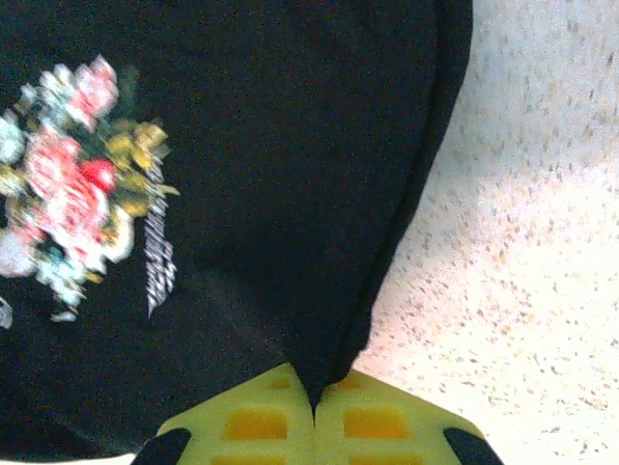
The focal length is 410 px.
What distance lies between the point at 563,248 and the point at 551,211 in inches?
0.74

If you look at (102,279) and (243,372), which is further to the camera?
(102,279)

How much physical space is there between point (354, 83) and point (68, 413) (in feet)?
1.008

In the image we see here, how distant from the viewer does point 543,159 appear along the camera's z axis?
7.86 inches

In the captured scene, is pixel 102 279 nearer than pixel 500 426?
No

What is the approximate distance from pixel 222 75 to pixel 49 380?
0.269 metres

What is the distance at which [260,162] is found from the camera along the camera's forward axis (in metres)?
0.261

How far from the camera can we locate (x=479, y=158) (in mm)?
212

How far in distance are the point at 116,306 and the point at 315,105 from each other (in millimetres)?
210

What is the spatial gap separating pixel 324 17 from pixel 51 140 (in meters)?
0.264

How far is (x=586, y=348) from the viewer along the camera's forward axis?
0.184 meters

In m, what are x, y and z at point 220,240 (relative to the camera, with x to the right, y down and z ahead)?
(-0.059, 0.005, 0.269)

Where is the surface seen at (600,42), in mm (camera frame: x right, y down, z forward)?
(141, -92, 195)

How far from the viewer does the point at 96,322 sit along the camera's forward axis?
1.032 ft

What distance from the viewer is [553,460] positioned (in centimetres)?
18.5

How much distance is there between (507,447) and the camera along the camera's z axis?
0.633 ft

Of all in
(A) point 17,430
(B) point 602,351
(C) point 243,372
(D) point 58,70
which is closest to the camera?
(B) point 602,351

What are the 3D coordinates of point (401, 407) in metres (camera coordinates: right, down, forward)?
(0.016, 0.031, 0.072)

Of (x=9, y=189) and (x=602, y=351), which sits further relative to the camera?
(x=9, y=189)

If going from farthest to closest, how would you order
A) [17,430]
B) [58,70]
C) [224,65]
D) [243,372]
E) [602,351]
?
1. [58,70]
2. [17,430]
3. [224,65]
4. [243,372]
5. [602,351]

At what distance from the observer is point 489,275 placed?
8.05 inches

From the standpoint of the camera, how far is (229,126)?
27.4cm

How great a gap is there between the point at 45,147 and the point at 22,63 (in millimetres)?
90
